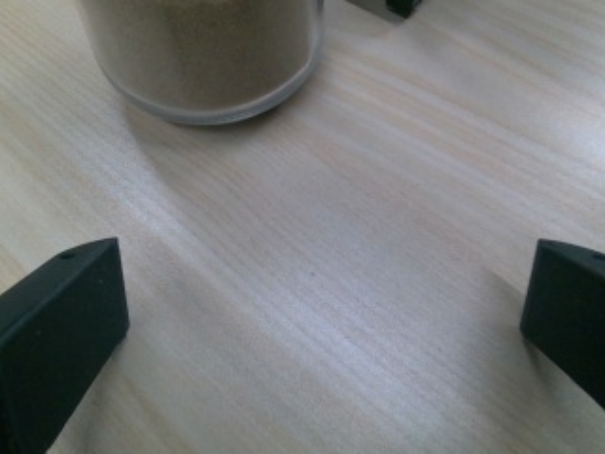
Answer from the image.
How far from the spot at pixel (305, 91) is the spot at pixel (553, 424)?
A) 322 mm
B) 148 mm
C) 68 mm
B) 148 mm
What distance separates the spot at pixel (333, 362) from the camera?
A) 184 mm
B) 127 mm
B) 127 mm
Work out whether the spot at pixel (553, 424) or the spot at pixel (549, 76) is the more distant one.
A) the spot at pixel (549, 76)
B) the spot at pixel (553, 424)
A) the spot at pixel (549, 76)
Depth to the spot at pixel (244, 57), please.
A) 142 mm
B) 269 mm
C) 510 mm
A) 142 mm
